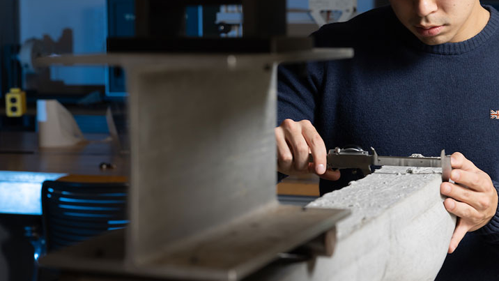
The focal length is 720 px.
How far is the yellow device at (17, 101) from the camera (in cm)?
417.2
